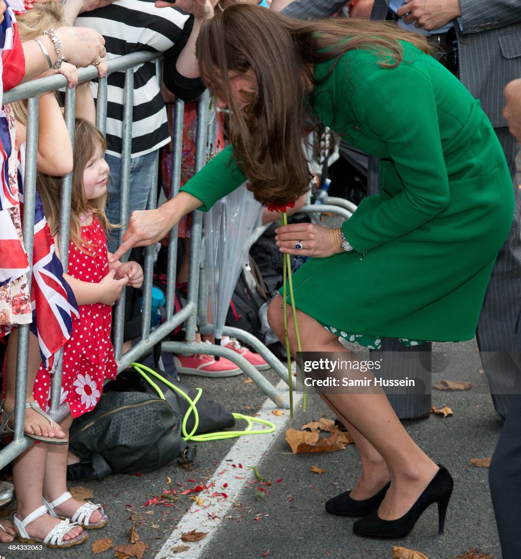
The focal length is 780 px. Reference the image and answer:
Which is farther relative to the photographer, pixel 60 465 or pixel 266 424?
pixel 266 424

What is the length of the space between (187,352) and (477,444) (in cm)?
142

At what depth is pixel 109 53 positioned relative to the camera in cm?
316

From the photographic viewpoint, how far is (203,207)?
3.02m

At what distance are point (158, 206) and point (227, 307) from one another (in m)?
0.60

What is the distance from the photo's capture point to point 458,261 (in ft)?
8.41

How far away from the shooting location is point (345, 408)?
263 centimetres

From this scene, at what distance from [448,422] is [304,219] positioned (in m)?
2.65

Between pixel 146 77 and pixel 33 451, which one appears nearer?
pixel 33 451

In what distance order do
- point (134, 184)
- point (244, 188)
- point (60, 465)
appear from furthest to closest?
point (244, 188)
point (134, 184)
point (60, 465)

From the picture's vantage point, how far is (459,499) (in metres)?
2.97

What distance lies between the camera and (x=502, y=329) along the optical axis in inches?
138

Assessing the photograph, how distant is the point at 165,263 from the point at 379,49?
2187 millimetres

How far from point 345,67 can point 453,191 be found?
529mm

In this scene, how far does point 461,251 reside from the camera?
8.38ft

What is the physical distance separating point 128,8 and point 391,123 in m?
1.40

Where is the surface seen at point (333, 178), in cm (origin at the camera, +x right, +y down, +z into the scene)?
(69, -95, 736)

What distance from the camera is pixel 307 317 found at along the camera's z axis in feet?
8.75

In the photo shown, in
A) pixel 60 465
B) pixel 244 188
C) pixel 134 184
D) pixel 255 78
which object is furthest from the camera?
pixel 244 188

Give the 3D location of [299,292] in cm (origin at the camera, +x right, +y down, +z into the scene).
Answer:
(13, 4, 271)

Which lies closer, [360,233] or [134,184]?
[360,233]

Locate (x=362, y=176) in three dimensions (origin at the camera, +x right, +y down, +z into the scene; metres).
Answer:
(0.93, -0.94, 7.12)

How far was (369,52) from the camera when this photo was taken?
2.38 meters
